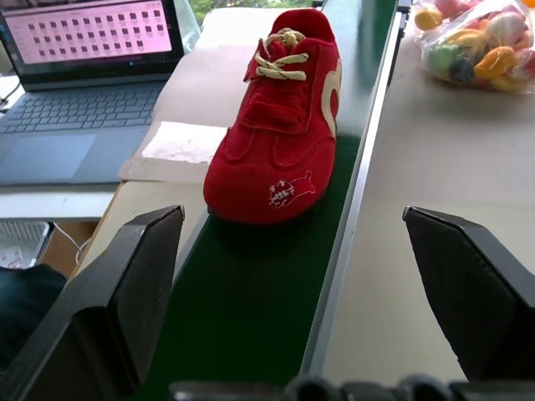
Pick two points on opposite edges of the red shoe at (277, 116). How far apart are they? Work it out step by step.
True size ≈ 6.0 cm
Edges: (242, 103), (335, 139)
Size in the image = √((335 - 242)² + (139 - 103)²) = 100 px
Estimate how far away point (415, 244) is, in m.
0.10
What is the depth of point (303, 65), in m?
0.19
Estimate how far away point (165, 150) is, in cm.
33.2
